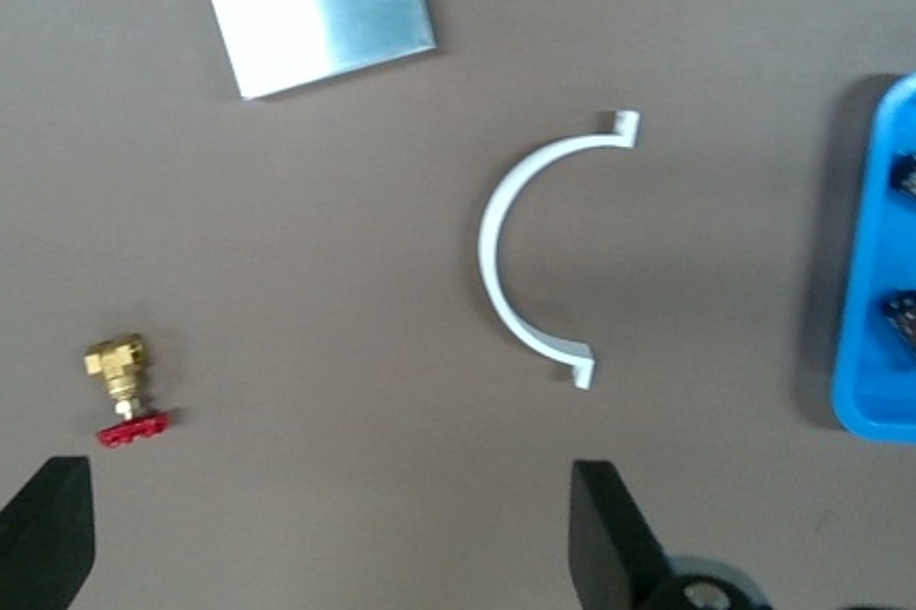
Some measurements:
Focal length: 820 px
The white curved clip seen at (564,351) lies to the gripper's right.
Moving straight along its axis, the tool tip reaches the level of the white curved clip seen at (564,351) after 40.9 cm.
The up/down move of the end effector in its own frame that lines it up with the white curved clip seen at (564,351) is 8.3 cm down.
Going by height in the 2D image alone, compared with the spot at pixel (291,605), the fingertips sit higher.
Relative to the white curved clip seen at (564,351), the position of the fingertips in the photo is lower.
